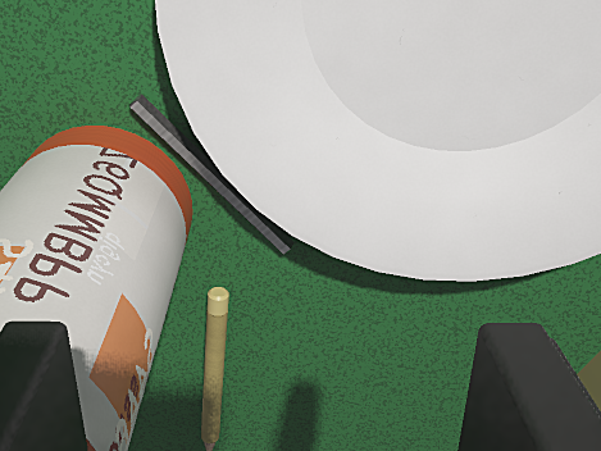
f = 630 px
<question>What depth does the camera see the bottle at (35, 262) at?</question>
<answer>That's 6 inches.</answer>
<question>Any idea how far the point at (14, 206) is from the bottle at (35, 262)?</question>
<answer>It comes to 1 inch.</answer>
<question>How far does the camera sit from the plate at (427, 68)?</question>
<answer>7 inches, roughly.</answer>
<question>Work out how far the point at (365, 278) is from the camera's viewpoint.</question>
<answer>It's 9 inches away.</answer>
<question>the depth at the pen at (214, 365)?</question>
<answer>I'd estimate 10 inches.</answer>
